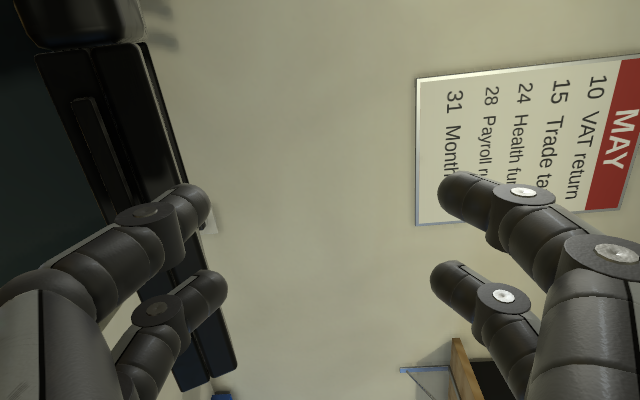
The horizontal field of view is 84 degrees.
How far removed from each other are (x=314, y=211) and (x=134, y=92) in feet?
2.102

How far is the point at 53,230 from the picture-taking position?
40.0 centimetres

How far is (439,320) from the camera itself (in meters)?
0.983

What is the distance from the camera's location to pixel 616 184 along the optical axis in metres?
0.778

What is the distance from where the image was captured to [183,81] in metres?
0.716

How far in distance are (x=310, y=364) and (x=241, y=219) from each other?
526 millimetres

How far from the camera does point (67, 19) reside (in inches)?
7.48

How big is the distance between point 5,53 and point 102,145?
27.3 centimetres

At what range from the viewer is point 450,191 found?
11.9 cm

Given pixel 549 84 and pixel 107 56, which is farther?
pixel 549 84

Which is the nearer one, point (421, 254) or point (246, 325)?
point (421, 254)

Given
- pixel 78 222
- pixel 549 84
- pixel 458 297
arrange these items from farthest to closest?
pixel 549 84 > pixel 78 222 > pixel 458 297

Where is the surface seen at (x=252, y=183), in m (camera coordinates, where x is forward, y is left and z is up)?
(0.813, 0.153, 0.038)

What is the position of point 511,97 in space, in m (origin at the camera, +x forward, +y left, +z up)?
(0.703, -0.376, 0.201)

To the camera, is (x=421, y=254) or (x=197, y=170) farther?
(x=421, y=254)

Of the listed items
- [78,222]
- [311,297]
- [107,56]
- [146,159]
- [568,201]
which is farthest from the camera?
[311,297]

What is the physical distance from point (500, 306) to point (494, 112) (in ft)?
2.304

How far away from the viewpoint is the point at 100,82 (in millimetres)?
209

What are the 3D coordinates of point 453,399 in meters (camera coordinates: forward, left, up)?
(1.054, -0.394, -0.588)

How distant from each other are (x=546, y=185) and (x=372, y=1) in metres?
0.536

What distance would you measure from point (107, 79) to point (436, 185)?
2.295ft

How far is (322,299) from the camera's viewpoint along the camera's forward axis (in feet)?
3.157

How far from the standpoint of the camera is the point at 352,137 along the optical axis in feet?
2.485
